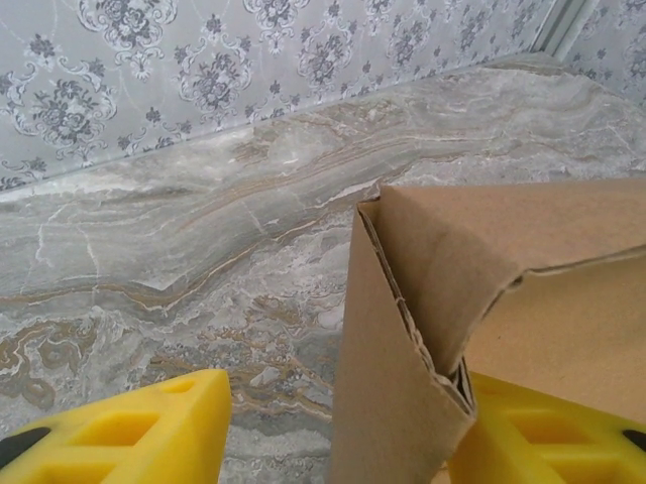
- Calculate the distance from the point at (158, 105) to the patterned back wall seen at (202, 61). I need it in cm. Answer in JSON.
- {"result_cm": 5.0}
- Calculate the distance from the point at (50, 123) to the point at (576, 87). I need it in cm. Answer in JSON.
- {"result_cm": 59.0}
- Calculate the distance from the point at (372, 379) to the point at (85, 291). I need it in cm. Answer in JSON.
- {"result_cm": 21.2}
- Calculate the distance from the point at (248, 81) to the point at (177, 396). I need it in cm. Answer in JSON.
- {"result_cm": 33.2}
- Of the two, the point at (372, 379) and the patterned back wall seen at (202, 61), which one is farther back? Answer in JSON.
- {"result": "patterned back wall seen at (202, 61)"}
- nearer the camera? the point at (576, 87) or the point at (248, 81)
Answer in JSON.
- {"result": "point at (248, 81)"}
- the depth at the point at (177, 396)? I need it in cm. Answer in JSON.
- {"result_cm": 7.5}
- How far does the camera sit from the point at (158, 105)? I need it in cm. Answer in JSON.
- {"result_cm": 32.0}
